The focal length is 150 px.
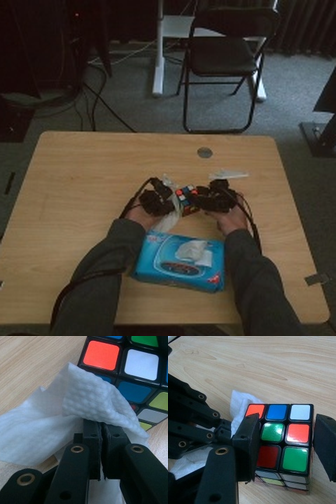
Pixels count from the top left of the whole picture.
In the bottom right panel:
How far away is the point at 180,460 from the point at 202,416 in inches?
2.87

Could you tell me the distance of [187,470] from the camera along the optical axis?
0.175m

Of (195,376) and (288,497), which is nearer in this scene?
(288,497)

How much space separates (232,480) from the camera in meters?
0.052

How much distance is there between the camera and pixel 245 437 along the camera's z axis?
0.073m

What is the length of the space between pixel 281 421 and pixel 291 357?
19.6 centimetres

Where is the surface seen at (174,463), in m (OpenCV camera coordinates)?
(-0.093, 0.053, 0.199)

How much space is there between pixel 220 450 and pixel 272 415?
0.140 ft

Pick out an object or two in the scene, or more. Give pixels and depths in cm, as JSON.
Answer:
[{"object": "cube", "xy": [283, 441], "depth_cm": 8.8}]

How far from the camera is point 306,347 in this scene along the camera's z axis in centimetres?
25.6

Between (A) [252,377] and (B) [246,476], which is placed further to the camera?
(A) [252,377]

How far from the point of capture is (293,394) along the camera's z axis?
201mm

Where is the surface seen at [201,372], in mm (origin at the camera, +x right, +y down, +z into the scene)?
(-97, -95, 314)

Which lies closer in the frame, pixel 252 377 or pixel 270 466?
pixel 270 466

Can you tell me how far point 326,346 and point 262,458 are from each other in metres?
0.243

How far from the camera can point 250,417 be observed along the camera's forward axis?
0.095 meters

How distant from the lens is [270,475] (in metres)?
0.087

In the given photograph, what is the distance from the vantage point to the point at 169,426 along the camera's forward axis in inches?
4.80
